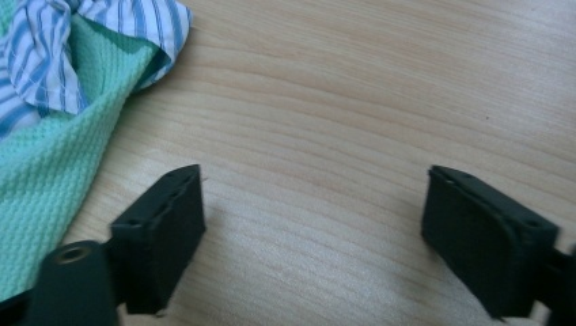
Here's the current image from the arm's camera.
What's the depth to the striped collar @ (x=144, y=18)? 12.7 cm.
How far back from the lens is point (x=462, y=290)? 9.2 cm.
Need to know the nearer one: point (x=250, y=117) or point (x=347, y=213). Point (x=347, y=213).
